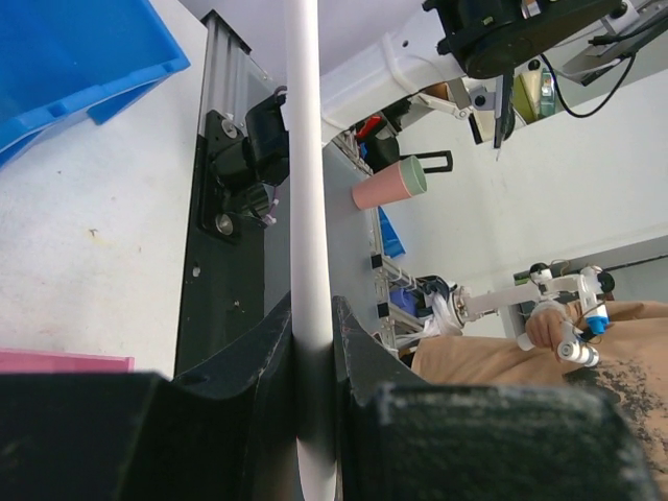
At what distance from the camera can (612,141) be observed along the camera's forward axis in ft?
6.415

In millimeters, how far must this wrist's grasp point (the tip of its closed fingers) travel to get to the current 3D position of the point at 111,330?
303

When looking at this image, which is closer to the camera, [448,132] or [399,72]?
[399,72]

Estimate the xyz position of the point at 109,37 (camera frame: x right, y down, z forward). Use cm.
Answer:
(-21.4, -20.9, 39.0)

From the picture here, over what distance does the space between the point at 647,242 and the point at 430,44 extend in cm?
195.0

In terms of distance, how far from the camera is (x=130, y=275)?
40.8 cm

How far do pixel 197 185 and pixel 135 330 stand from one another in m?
0.212

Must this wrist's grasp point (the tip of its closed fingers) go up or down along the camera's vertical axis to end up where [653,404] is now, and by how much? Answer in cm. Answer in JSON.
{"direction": "down", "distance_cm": 28.5}

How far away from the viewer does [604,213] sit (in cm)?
189.8

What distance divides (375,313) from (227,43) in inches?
23.04

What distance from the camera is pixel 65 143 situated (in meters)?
0.388

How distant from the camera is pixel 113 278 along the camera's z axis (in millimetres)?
391

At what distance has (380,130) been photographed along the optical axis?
53.49 inches

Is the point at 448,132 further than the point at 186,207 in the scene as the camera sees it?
Yes

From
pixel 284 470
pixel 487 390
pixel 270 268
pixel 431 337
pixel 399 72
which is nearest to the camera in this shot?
pixel 487 390

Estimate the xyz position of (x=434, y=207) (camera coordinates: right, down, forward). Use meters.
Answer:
(0.607, -0.283, 2.422)

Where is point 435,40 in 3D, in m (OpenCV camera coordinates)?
(0.096, -0.198, 0.375)

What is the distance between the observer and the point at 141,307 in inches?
16.05

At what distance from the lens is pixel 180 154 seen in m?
0.518

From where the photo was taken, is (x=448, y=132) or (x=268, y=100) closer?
(x=268, y=100)

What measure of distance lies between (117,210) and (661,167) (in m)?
2.227

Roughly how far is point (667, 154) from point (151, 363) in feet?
7.434

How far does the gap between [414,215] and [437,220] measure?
15.4 centimetres

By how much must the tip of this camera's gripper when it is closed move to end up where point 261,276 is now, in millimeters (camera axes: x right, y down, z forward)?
(-95, 13, 436)

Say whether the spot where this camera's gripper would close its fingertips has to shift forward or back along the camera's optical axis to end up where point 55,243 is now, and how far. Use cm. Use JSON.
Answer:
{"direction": "forward", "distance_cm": 20.5}

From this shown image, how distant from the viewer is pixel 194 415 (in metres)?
0.043

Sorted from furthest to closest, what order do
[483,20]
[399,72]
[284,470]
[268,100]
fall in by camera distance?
[268,100]
[399,72]
[483,20]
[284,470]
